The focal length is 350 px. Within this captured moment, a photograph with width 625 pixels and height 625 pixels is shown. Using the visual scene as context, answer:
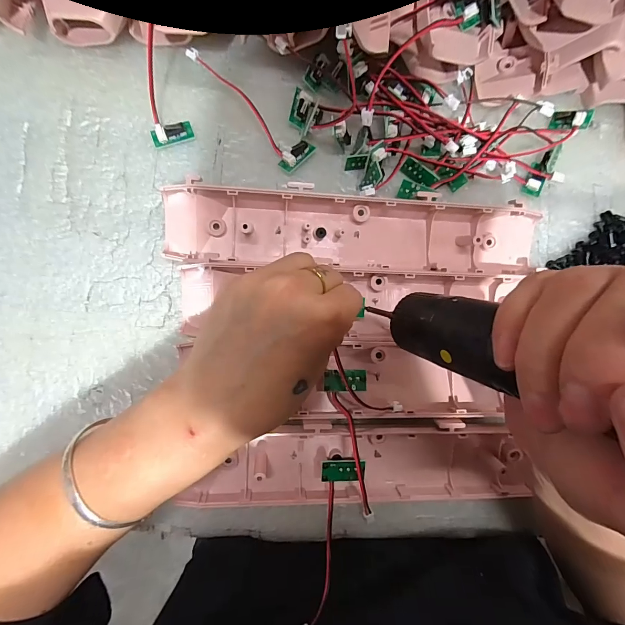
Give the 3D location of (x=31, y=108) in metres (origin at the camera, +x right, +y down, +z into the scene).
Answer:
(-0.201, -0.146, 0.249)

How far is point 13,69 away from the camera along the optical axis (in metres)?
0.251

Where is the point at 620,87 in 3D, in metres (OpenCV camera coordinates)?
(0.254, -0.186, 0.288)

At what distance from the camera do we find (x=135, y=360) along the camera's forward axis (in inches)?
9.53

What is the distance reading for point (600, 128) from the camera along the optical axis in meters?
0.302

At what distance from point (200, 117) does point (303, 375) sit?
21.8cm

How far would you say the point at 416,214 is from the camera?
10.56 inches

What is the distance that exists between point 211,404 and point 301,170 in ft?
0.624

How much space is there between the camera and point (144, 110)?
25.8cm

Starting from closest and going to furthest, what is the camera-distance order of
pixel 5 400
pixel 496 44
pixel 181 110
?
pixel 5 400, pixel 181 110, pixel 496 44

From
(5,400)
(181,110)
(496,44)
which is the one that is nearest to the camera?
(5,400)

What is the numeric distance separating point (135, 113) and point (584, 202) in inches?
14.43

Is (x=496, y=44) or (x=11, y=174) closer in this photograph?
(x=11, y=174)

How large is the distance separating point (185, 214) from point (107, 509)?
0.586ft

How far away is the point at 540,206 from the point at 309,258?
217mm

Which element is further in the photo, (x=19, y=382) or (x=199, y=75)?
(x=199, y=75)

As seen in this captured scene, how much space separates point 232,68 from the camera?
0.879 ft

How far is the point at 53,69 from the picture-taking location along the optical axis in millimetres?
253

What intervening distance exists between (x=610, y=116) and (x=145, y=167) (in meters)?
0.390

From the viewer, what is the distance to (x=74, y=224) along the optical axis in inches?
9.64

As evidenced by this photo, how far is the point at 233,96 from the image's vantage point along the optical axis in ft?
0.876

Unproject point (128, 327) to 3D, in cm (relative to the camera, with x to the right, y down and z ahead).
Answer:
(-12.8, 1.0, 24.3)
